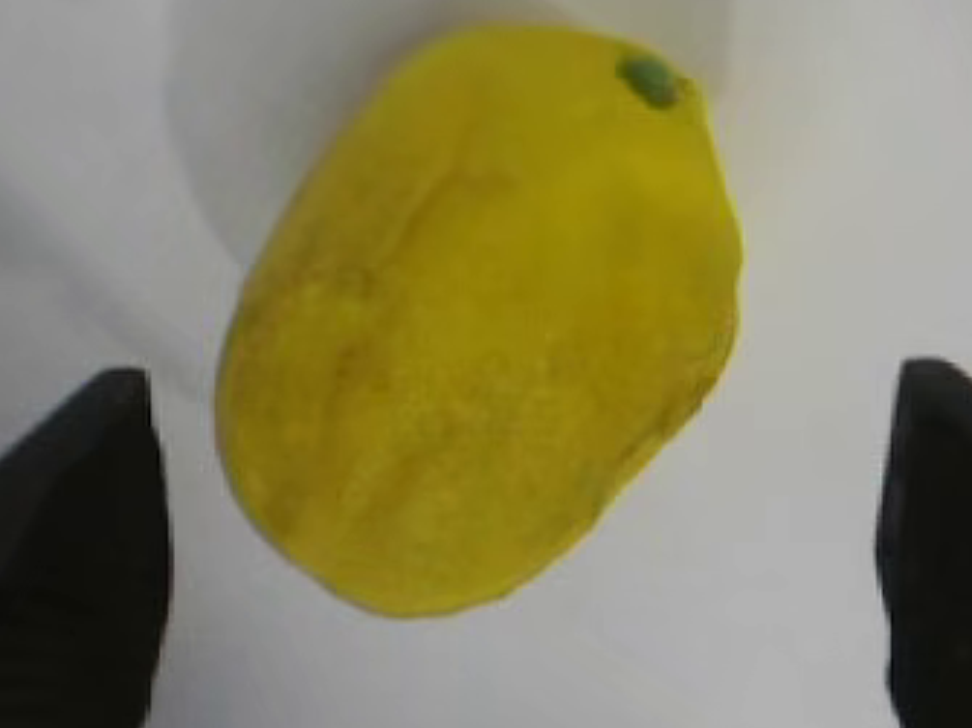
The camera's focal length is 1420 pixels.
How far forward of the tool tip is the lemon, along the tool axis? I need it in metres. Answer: 0.010
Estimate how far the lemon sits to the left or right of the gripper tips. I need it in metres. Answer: left 0.002
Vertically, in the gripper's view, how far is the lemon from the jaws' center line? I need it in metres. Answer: up 0.010
